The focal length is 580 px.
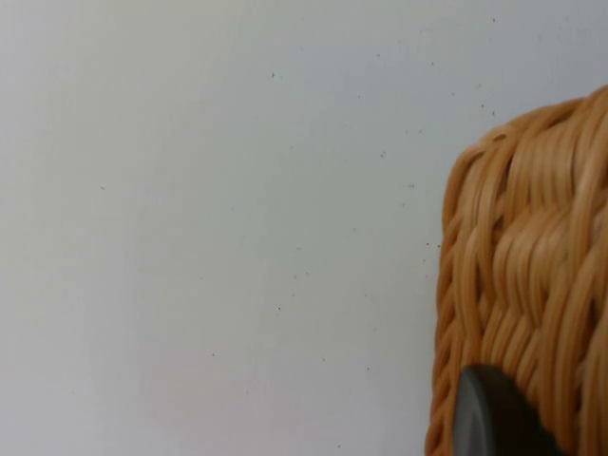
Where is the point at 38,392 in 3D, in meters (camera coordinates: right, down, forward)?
(-0.085, 0.049, 0.187)

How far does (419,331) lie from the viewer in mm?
244

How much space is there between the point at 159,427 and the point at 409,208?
0.414ft

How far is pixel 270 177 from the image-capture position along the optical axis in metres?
0.212

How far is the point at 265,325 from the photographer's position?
216 mm

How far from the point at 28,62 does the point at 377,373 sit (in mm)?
167

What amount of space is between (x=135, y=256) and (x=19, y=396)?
2.19 inches

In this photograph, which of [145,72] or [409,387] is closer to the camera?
[145,72]

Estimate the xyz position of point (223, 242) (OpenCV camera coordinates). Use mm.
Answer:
(-30, 2, 207)

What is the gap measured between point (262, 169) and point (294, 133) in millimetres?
18

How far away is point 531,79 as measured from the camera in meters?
0.260

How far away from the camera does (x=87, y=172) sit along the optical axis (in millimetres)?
187

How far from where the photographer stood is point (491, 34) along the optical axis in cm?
25.1

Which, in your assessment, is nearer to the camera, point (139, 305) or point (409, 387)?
point (139, 305)

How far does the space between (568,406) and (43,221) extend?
158 mm

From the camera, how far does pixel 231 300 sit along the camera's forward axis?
0.689ft

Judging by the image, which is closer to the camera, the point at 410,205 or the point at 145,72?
the point at 145,72

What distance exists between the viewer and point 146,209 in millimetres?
196

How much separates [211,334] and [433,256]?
9.8cm

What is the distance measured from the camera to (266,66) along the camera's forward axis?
209 millimetres

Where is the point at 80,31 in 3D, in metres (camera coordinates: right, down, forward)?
(-0.071, -0.064, 0.183)
